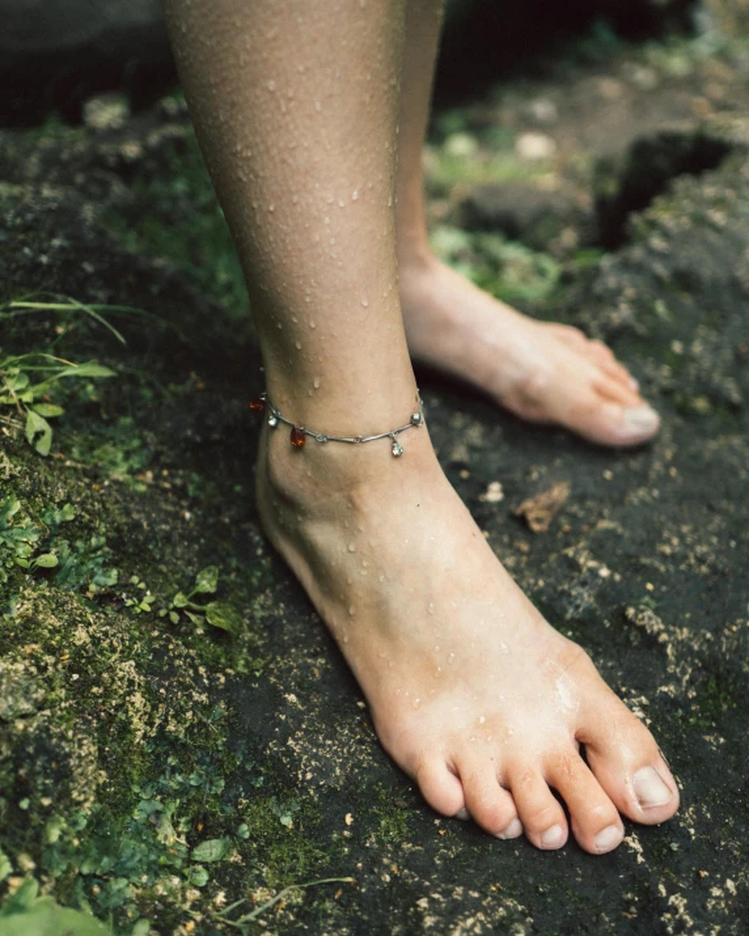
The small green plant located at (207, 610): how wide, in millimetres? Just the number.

30

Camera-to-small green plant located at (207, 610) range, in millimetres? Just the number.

531

